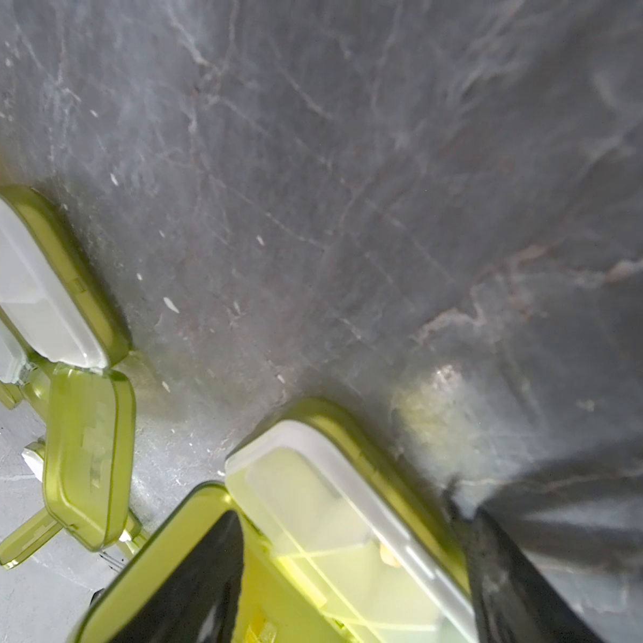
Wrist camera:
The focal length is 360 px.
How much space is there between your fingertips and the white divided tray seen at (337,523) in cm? roughly 1.0 cm
